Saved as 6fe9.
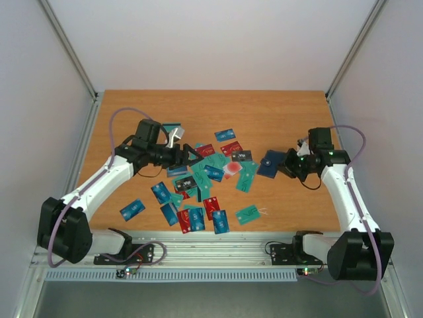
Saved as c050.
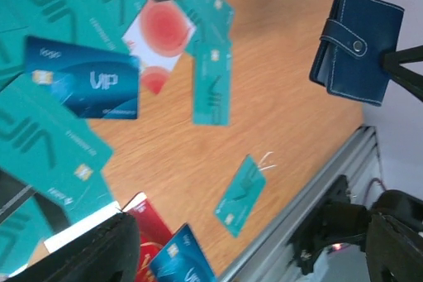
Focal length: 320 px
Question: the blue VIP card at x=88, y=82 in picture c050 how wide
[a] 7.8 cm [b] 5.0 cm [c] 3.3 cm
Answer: b

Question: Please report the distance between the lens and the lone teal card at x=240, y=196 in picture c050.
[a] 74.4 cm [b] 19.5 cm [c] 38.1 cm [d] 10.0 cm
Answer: c

